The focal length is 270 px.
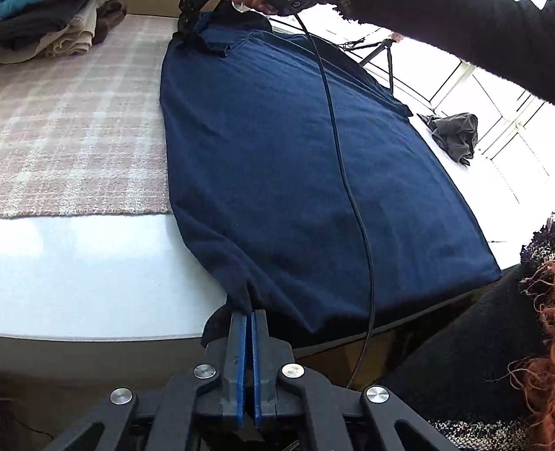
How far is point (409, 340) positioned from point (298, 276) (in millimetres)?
765

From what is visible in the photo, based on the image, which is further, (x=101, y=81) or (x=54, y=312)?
(x=101, y=81)

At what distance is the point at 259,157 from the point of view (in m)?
0.228

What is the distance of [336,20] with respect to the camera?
2.176 ft

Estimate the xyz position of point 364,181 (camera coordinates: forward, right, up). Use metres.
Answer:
(0.280, 0.094, 0.048)

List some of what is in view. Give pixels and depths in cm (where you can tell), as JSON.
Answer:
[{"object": "black cable", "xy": [341, 159]}, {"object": "navy shirt", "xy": [298, 158], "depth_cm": 24.9}, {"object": "crumpled grey garment", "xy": [456, 135], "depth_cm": 59.3}, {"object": "plaid cloth", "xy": [34, 136], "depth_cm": 14.1}]

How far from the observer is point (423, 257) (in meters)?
0.258

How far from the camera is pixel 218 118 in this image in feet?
0.775

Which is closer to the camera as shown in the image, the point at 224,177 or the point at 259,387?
the point at 259,387

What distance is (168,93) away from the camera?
0.751 feet

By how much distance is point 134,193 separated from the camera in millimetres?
158

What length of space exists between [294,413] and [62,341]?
4.76 inches

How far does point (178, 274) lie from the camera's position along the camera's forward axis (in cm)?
14.4

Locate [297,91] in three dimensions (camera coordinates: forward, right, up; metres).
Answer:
(0.345, 0.031, 0.187)

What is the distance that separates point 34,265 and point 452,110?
4.582 feet

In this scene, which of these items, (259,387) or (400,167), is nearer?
(259,387)

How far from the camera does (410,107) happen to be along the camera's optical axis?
2.275 ft

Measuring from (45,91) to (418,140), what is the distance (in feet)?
2.012
